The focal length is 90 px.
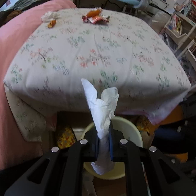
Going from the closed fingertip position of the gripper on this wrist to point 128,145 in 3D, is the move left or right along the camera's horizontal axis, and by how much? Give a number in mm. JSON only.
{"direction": "right", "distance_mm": 18}

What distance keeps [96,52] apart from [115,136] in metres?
0.15

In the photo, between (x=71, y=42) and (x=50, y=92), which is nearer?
(x=50, y=92)

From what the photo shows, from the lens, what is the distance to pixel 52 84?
13.2 cm

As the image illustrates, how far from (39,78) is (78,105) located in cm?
11.2

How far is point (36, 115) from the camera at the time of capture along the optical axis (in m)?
0.21

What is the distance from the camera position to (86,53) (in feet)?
0.51

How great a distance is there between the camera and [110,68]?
147mm

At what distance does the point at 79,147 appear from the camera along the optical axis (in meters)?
0.07

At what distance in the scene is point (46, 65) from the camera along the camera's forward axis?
13.2 centimetres

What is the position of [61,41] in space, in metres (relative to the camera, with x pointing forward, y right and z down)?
(0.167, -0.084, -0.126)

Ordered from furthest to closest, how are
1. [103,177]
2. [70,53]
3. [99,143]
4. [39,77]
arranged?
1. [103,177]
2. [70,53]
3. [39,77]
4. [99,143]

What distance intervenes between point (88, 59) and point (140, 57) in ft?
0.38

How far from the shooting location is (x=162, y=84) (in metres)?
0.16

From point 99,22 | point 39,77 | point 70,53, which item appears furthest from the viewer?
point 99,22

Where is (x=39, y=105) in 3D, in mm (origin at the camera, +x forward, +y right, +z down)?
(199, -149, 19)

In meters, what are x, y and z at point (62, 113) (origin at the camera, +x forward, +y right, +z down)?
(0.493, -0.199, 0.087)

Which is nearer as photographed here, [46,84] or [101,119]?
[101,119]

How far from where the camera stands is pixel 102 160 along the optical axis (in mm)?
93

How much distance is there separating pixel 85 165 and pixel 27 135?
18.6 centimetres

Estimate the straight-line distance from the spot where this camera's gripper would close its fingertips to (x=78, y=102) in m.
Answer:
0.08

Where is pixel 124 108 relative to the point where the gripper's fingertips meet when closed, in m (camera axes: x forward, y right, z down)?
(0.162, 0.077, -0.004)

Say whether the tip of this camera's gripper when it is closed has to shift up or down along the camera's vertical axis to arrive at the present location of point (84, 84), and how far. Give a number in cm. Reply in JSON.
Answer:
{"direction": "up", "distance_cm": 5.9}

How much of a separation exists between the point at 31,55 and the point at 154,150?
0.24m

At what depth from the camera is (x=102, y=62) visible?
0.15 metres

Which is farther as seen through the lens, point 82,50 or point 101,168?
point 82,50

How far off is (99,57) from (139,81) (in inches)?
3.26
